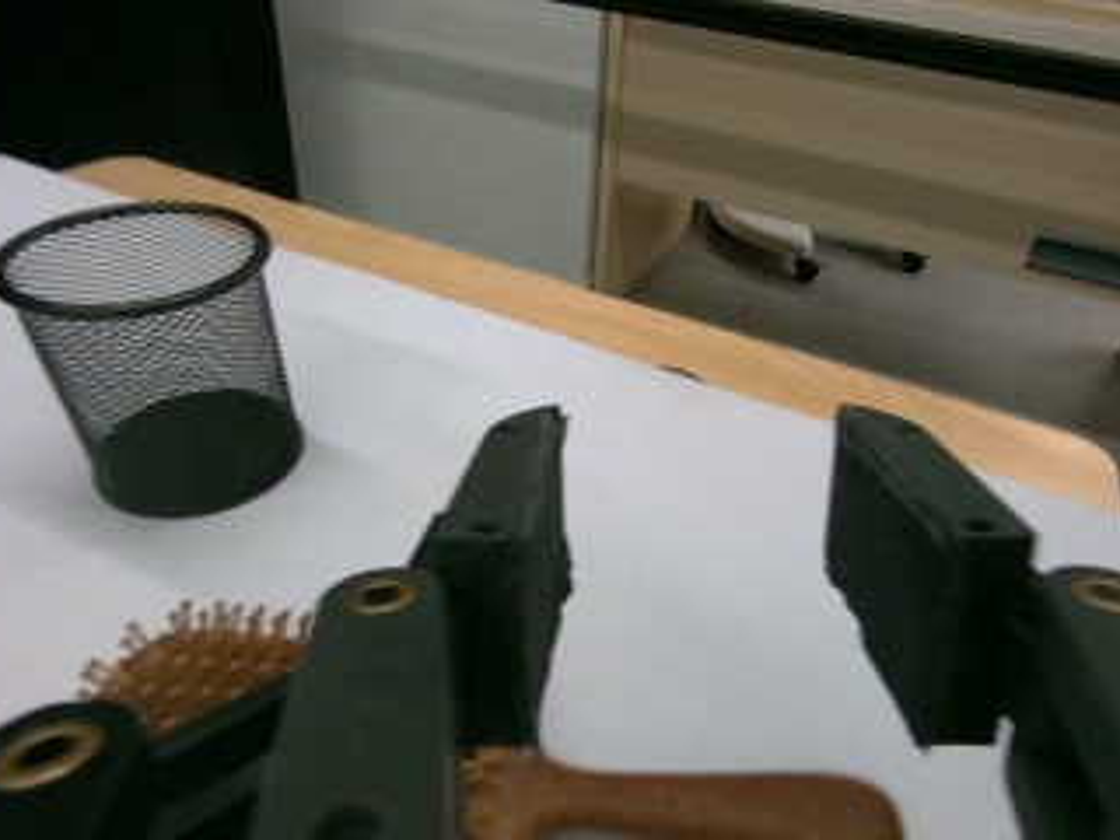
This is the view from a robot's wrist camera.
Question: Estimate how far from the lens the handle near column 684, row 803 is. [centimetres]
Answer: Approximately 21.7 centimetres.

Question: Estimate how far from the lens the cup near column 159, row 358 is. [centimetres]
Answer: Approximately 26.5 centimetres.

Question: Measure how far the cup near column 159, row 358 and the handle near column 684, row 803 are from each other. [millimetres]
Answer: My estimate is 228 millimetres.

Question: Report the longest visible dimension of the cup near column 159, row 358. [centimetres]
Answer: close to 12.4 centimetres

